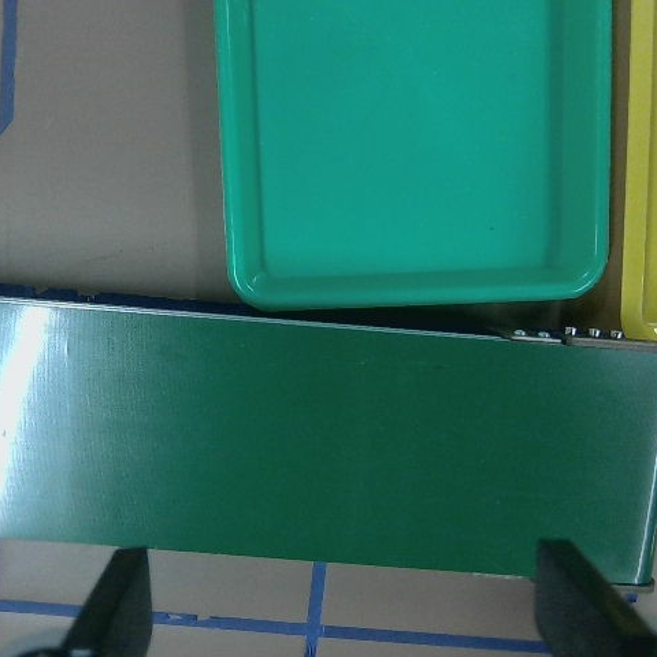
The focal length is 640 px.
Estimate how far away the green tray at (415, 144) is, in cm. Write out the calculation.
Actual size ≈ 24.9 cm
Opposite edges: (223, 154), (608, 154)
Apparent size = 608 - 223 = 385 px
Depth = focal length * actual size / apparent size = 640 * 24.9 / 385 = 41.4 cm
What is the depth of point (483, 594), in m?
0.478
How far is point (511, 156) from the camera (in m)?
0.434
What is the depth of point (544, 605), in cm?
14.0
